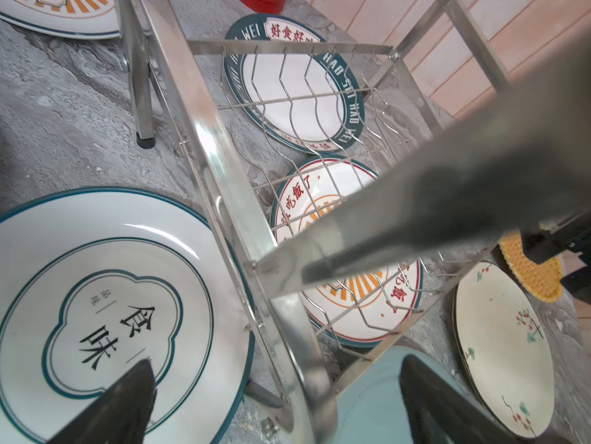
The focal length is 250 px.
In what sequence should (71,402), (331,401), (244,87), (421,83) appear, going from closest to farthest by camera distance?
(331,401) → (71,402) → (244,87) → (421,83)

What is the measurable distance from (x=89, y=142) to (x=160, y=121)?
2.52 inches

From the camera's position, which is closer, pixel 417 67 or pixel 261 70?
pixel 261 70

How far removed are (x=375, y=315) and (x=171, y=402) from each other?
0.204m

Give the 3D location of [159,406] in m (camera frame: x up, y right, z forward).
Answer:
(-0.125, -0.099, 0.170)

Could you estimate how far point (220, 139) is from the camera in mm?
97

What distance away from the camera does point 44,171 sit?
0.182 meters

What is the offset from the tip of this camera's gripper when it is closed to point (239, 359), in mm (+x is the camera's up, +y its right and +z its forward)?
(-56, -40, 112)

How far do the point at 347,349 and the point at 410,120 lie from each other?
1.277ft

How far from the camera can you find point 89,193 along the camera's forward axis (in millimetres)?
178

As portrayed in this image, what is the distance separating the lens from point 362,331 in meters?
0.254

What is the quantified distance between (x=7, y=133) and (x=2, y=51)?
0.076m

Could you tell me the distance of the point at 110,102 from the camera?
0.732 ft

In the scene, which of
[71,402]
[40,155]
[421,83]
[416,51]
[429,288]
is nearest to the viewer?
[71,402]

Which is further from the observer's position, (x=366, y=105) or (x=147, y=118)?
(x=366, y=105)

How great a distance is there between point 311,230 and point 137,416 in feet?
0.264

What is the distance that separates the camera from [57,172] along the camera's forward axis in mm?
186

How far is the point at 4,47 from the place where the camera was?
197 mm

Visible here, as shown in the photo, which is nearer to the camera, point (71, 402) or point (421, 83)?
point (71, 402)

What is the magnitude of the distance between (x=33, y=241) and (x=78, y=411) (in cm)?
11.3

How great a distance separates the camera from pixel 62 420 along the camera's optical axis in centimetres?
14.1

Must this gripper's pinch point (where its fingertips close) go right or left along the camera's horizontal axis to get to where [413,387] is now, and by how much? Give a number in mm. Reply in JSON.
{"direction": "right", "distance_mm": 48}

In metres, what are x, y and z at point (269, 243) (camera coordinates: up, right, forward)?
(-0.008, -0.011, 0.094)

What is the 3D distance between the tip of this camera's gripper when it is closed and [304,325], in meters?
0.020

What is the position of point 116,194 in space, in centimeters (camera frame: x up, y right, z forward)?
(2.0, -14.5, 19.0)

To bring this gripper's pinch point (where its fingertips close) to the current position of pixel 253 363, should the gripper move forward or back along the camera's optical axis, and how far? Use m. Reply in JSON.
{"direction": "forward", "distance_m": 0.117}

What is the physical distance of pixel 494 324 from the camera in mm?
368
